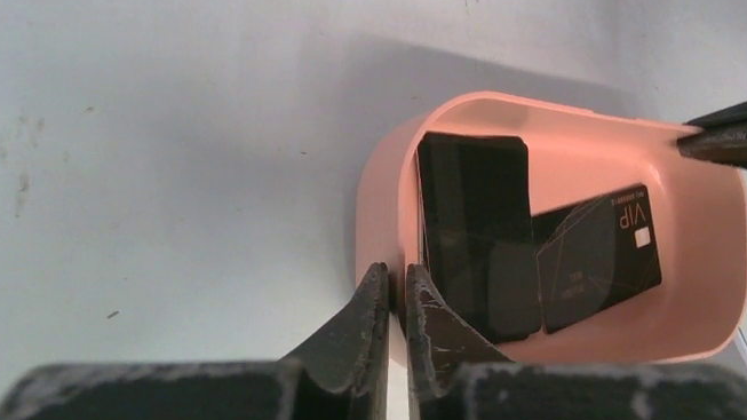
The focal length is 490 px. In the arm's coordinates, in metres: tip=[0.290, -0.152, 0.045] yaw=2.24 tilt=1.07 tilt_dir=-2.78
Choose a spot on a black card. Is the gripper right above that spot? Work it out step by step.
Black card: at (591, 235)
Going straight down, the gripper lands at: (349, 274)
Gap right in the picture ≈ 0.120 m
Gap up in the picture ≈ 0.018 m
Picture right, in the arm's axes = (cos(yaw), sin(yaw)) = (cos(2.24), sin(2.24)) = (-0.620, 0.784)
Picture up, in the arm's axes = (-sin(yaw), cos(yaw)) = (-0.784, -0.620)
Move = gap right * picture right + gap up * picture up = 0.120 * (-0.620, 0.784) + 0.018 * (-0.784, -0.620) = (-0.089, 0.083) m
Target = tip + move = (0.290, -0.152) + (-0.089, 0.083) = (0.201, -0.069) m
Distance to move = sqrt((-0.089)^2 + 0.083^2) = 0.122 m
Lined up (within 0.02 m)? 0.122 >= 0.02, so no
